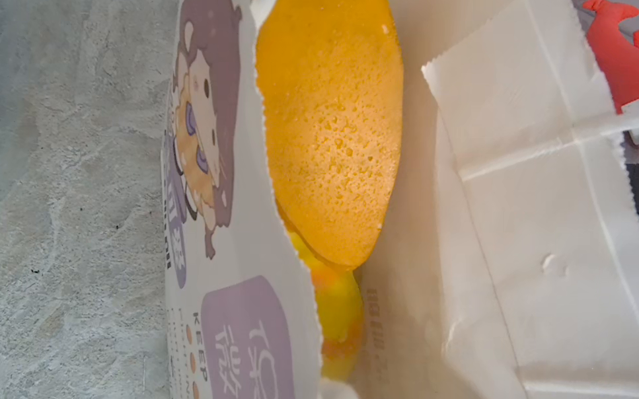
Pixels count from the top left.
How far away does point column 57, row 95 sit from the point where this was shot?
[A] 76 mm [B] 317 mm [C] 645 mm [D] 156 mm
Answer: B
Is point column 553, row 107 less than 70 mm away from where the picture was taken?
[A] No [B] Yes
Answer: A
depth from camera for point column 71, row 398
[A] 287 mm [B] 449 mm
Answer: A
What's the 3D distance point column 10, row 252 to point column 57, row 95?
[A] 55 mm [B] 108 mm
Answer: B
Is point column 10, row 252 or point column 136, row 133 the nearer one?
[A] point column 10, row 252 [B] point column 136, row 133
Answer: A
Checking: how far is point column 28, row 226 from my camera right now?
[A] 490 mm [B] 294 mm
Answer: B
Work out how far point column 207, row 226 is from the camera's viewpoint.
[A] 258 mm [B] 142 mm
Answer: B
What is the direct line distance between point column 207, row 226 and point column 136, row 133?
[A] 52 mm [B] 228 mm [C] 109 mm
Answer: B
